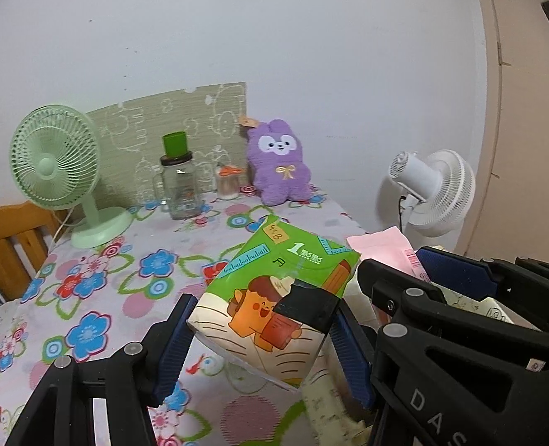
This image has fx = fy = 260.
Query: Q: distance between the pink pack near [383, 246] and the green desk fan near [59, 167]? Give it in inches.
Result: ~19.8 in
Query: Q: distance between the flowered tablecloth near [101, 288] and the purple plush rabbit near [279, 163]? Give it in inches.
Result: ~17.7 in
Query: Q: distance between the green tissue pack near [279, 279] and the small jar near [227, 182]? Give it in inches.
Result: ~20.7 in
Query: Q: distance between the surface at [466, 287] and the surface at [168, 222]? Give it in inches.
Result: ~21.9 in
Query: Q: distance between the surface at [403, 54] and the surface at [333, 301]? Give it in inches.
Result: ~35.1 in
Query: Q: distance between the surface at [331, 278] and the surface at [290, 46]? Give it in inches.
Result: ~26.2 in
